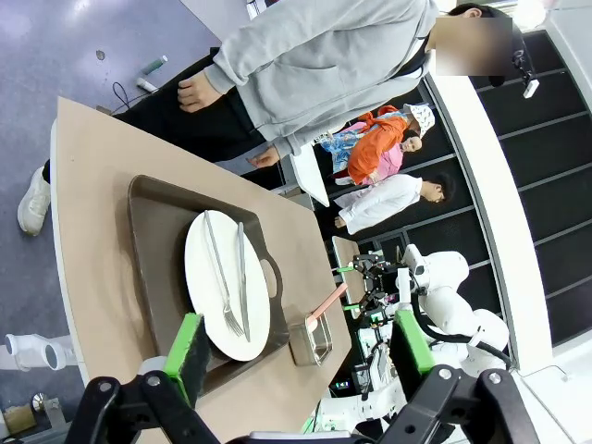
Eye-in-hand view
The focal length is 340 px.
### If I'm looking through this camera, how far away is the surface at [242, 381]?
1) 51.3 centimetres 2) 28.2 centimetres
1

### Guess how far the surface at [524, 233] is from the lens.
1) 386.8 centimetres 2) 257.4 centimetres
1

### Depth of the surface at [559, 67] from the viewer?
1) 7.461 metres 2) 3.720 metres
2

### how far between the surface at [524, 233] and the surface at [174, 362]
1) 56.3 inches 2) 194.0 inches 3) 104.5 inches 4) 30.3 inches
2

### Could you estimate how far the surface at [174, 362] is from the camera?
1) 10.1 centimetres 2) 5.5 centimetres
1

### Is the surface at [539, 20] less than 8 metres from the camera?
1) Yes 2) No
1

